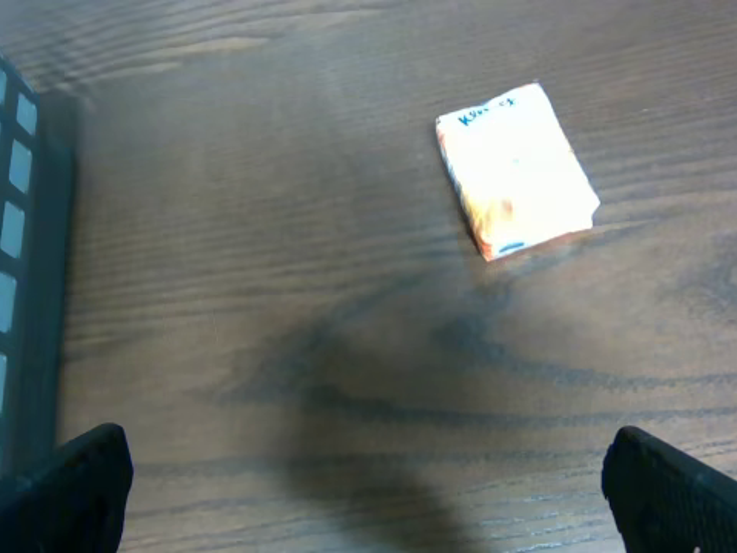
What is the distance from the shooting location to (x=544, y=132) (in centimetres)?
23.1

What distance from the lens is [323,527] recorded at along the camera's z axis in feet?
0.69

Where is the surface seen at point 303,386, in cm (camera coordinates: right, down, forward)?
(-3.1, 5.2, 23.5)

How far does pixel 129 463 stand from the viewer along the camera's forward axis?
0.10 m

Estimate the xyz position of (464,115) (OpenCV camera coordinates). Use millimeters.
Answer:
(47, -79, 245)

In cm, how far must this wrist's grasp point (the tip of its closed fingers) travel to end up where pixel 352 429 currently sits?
13.4

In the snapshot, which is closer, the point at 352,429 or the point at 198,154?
the point at 352,429

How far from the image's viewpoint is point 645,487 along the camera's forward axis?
8.0 cm

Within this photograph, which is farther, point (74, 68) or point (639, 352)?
point (74, 68)

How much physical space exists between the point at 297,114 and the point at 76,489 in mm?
248

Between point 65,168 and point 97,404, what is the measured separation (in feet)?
0.47

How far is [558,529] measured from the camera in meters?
0.20

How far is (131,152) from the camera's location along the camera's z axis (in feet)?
0.99

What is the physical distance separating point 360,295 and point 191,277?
9.2 cm

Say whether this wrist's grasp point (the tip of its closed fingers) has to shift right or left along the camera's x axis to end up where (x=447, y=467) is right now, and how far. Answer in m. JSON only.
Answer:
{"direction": "right", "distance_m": 0.036}

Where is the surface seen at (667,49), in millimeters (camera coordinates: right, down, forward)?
(161, -123, 269)

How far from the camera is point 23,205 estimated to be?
23.9 cm

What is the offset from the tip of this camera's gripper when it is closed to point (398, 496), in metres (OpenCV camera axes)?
(0.015, 0.060, 0.116)

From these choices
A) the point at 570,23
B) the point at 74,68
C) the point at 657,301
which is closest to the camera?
the point at 657,301

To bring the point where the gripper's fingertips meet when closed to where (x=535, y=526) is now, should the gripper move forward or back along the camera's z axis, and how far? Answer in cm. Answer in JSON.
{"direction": "forward", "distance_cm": 10.5}

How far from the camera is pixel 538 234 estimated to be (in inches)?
8.99

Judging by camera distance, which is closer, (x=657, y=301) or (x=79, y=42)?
(x=657, y=301)

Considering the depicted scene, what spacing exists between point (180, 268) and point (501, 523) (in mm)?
198

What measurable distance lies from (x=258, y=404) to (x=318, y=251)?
8.1 centimetres

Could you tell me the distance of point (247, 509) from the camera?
21.9 cm

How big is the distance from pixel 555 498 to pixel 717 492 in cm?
15.3

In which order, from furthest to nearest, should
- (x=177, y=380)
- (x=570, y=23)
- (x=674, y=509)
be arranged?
(x=570, y=23) → (x=177, y=380) → (x=674, y=509)
